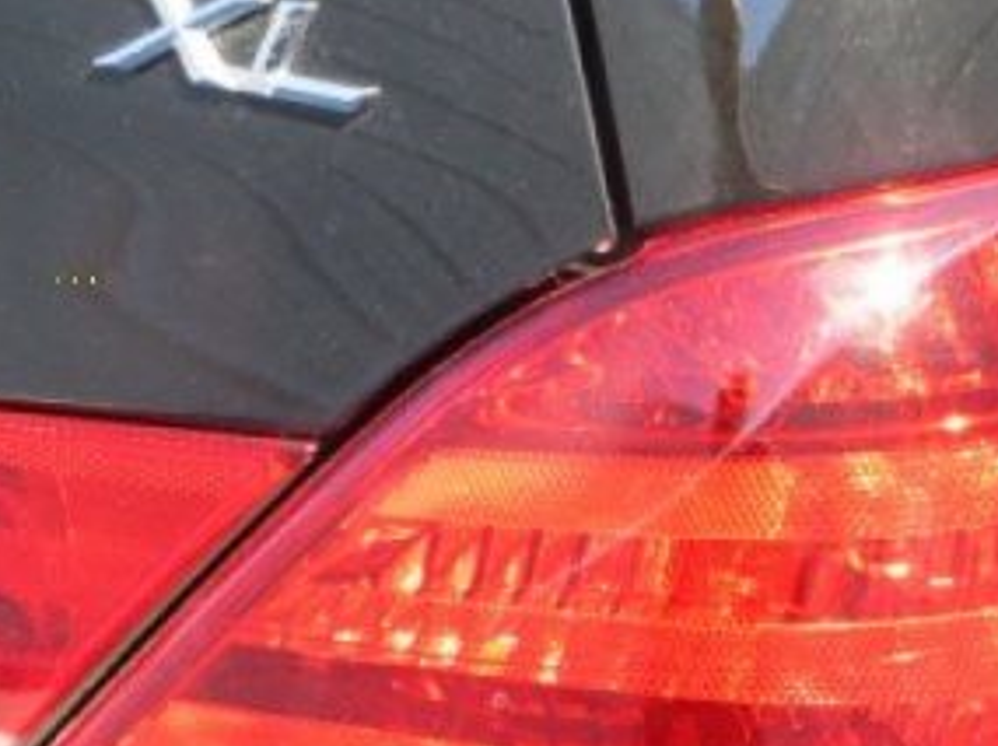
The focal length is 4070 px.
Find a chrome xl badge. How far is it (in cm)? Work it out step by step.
Position in the image: (229, 71)
Endpoints: (120, 43), (376, 92)
Size in the image = sqrt((376 - 120)^2 + (92 - 43)^2) = 261 px
Physical size: about 6.2 cm
Depth = focal length * physical size / size in the image = 4070 * 6.2 / 261 = 96.7 cm
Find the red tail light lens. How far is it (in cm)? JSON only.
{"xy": [789, 653], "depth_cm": 96.1}
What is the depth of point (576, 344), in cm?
94.7
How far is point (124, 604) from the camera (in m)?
0.99
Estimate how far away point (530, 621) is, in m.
0.96
